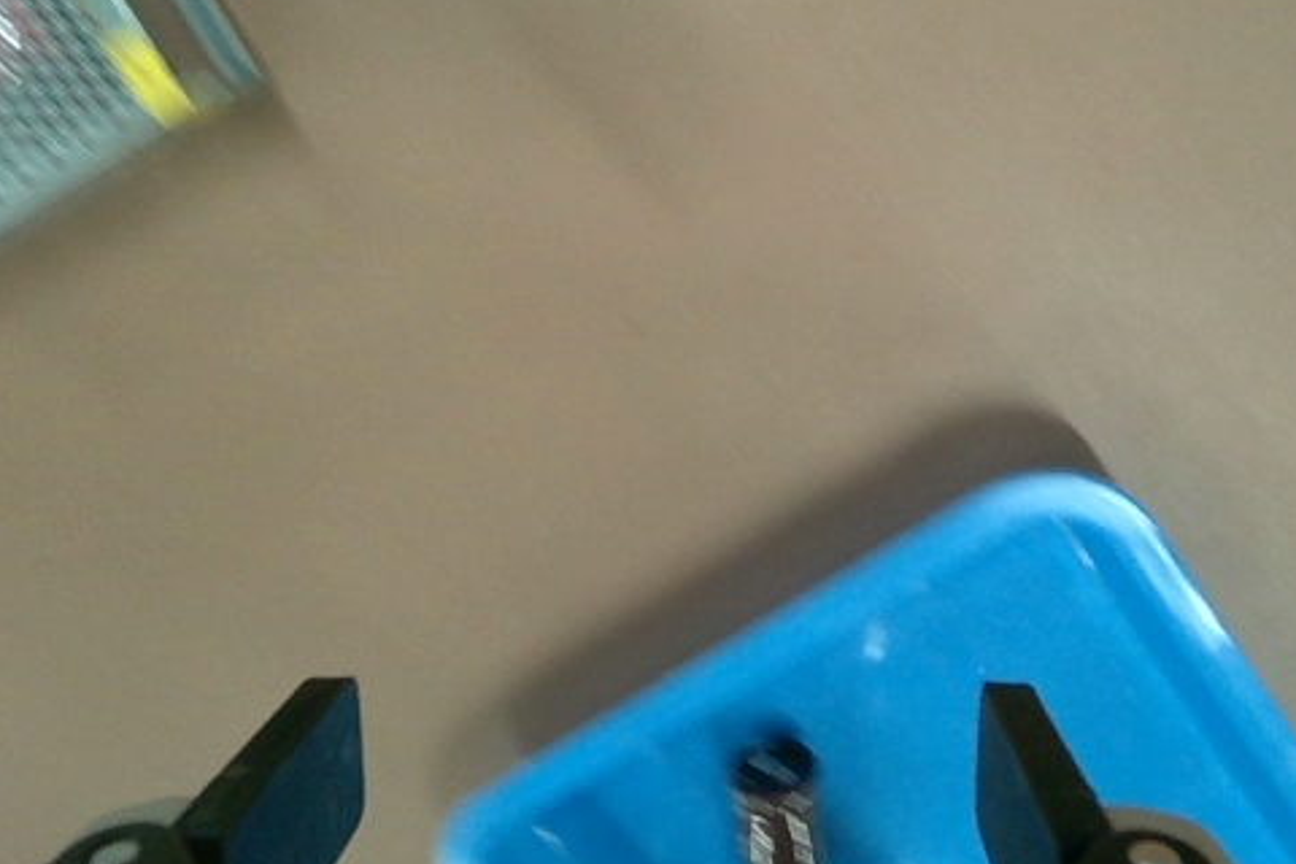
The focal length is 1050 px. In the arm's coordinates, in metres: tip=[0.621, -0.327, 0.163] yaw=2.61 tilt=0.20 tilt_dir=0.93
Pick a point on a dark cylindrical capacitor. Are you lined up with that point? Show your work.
Dark cylindrical capacitor: pixel (770, 776)
Going straight down, the gripper lands at: (712, 393)
Error right in the picture ≈ 0.016 m
Error up in the picture ≈ -0.128 m
Picture right, in the arm's axes = (cos(yaw), sin(yaw)) = (cos(2.61), sin(2.61)) = (-0.862, 0.507)
Picture up, in the arm's axes = (-sin(yaw), cos(yaw)) = (-0.507, -0.862)
Move = error right × picture right + error up × picture up = 0.016 × (-0.862, 0.507) + (-0.128) × (-0.507, -0.862) = (0.051, 0.118) m
New position = tip + move = (0.621, -0.327) + (0.051, 0.118) = (0.672, -0.209) m
Length of the move = √(0.051² + 0.118²) = 0.129 m
Lined up (within 0.02 m)? 0.129 ≥ 0.02, so no
